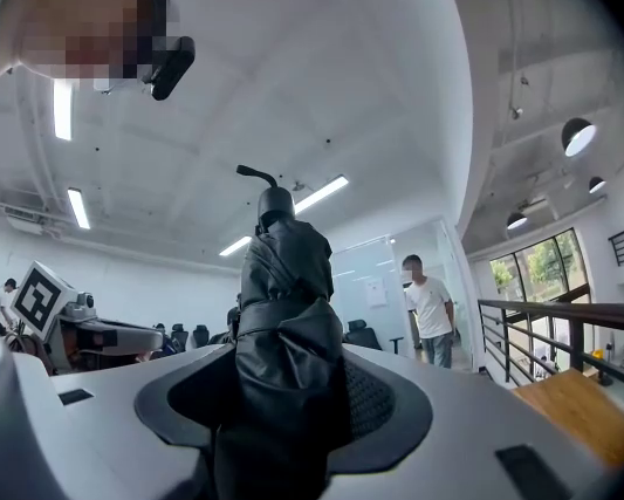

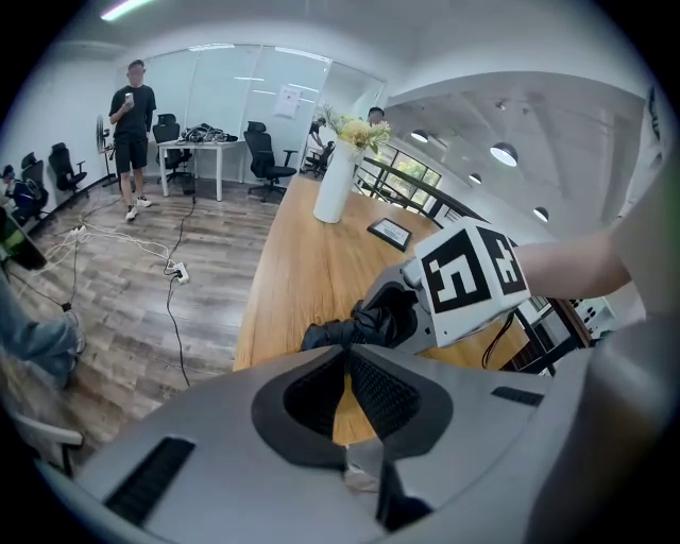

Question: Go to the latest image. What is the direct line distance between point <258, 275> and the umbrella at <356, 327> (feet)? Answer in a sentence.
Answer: A string stretched from point <258, 275> to the umbrella at <356, 327> would measure 0.6 feet.

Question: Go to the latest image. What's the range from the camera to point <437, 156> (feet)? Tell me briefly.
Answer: The photo places point <437, 156> at a depth of 14.8 feet.

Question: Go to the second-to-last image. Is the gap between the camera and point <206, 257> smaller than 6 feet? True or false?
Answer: false

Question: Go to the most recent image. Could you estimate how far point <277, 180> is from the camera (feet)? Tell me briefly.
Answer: The distance from the camera to point <277, 180> is 7.3 feet.

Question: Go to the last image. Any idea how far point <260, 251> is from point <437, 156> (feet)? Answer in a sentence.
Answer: Point <437, 156> lies at a distance from point <260, 251> of about 21.2 feet.

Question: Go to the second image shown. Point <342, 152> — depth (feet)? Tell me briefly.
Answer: The camera is separated from point <342, 152> by 1.2 feet.

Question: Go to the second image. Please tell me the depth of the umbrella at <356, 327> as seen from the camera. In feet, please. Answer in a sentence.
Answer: The photo places the umbrella at <356, 327> at a depth of 0.7 feet.

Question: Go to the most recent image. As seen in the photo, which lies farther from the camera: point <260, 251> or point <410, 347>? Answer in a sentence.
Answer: Of the pair point <260, 251> and point <410, 347>, the one farther out is point <260, 251>.

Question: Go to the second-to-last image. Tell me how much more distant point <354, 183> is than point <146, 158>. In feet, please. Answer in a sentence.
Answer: The front-to-back separation from point <146, 158> back to point <354, 183> is 4.6 feet.

